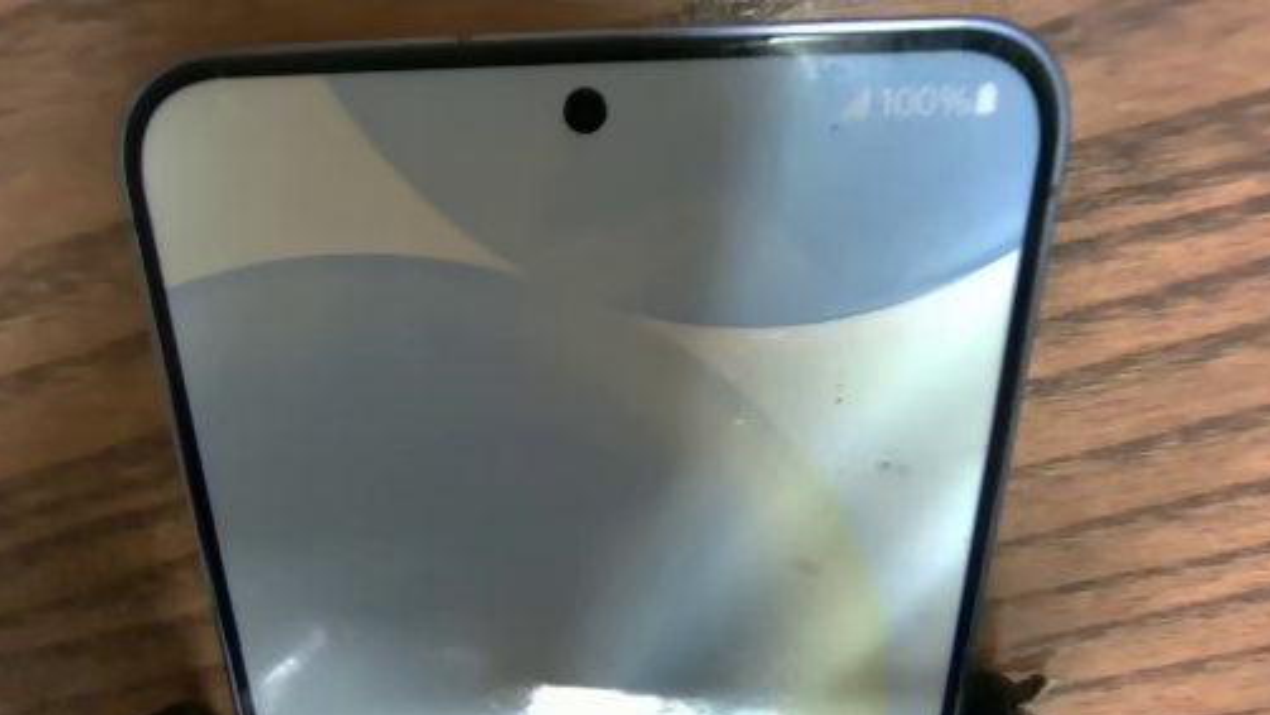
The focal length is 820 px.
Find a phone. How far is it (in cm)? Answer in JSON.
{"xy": [594, 456], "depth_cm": 7.5}
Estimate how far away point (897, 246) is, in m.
0.068
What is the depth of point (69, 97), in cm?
7.0
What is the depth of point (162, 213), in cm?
6.6
